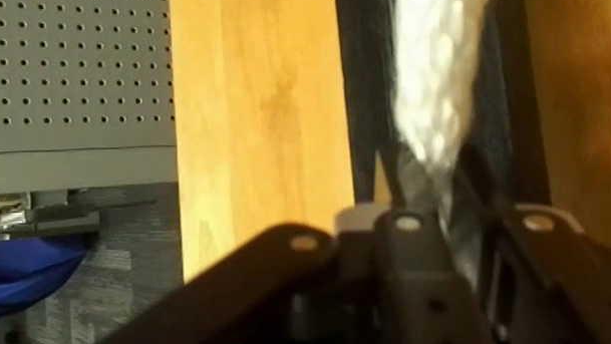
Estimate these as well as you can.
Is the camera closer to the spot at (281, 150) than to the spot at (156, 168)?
Yes
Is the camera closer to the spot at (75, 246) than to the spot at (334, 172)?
No
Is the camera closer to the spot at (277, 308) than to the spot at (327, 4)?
Yes
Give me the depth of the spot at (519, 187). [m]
From the viewpoint of this photo, the spot at (519, 187) is 0.187 m away.
